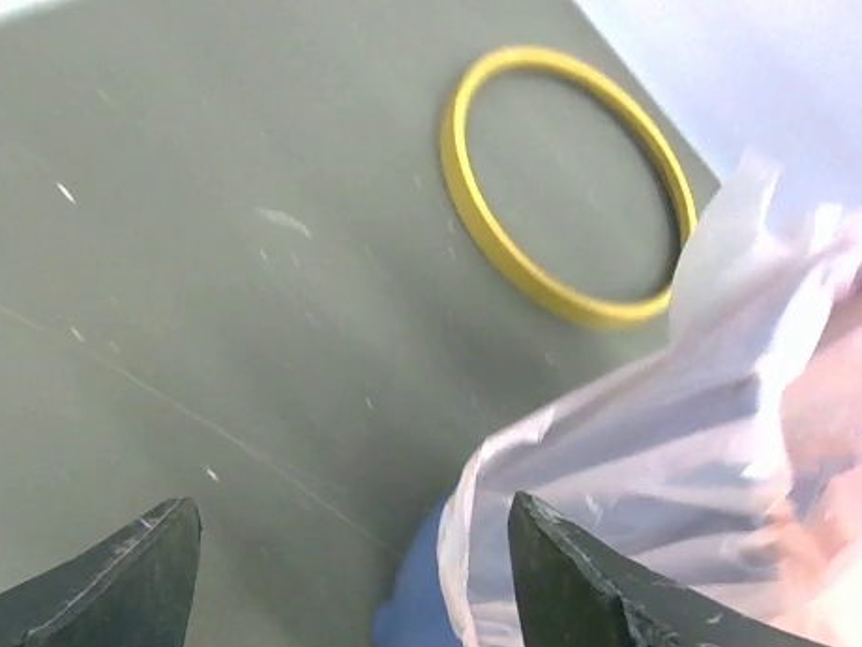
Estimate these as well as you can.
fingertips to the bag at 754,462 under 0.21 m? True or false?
true
